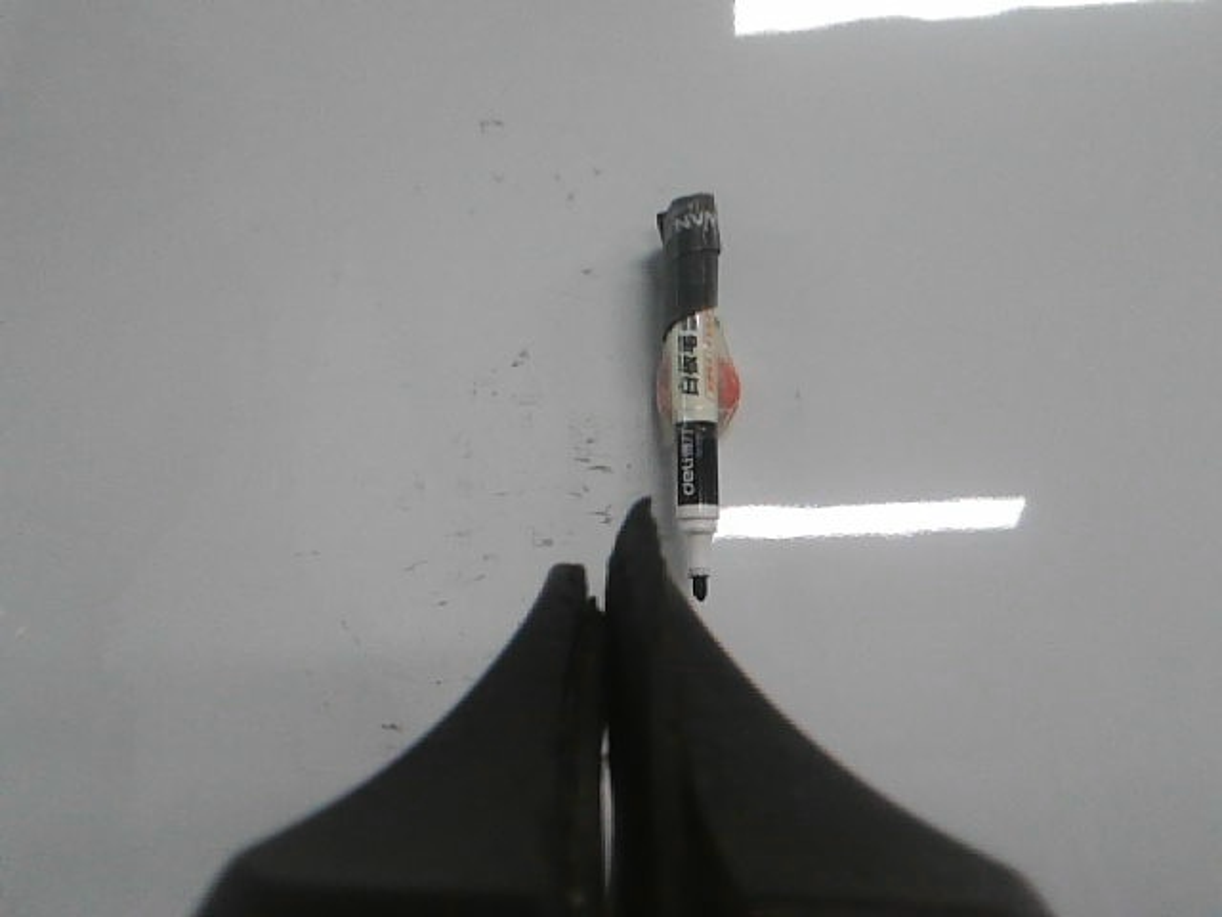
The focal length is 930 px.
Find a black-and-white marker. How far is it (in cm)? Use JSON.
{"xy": [692, 383], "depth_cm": 31.5}
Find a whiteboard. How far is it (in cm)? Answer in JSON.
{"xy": [230, 289], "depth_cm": 35.3}
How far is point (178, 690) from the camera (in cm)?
32.8
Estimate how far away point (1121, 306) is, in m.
0.340
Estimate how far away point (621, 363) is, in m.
0.343
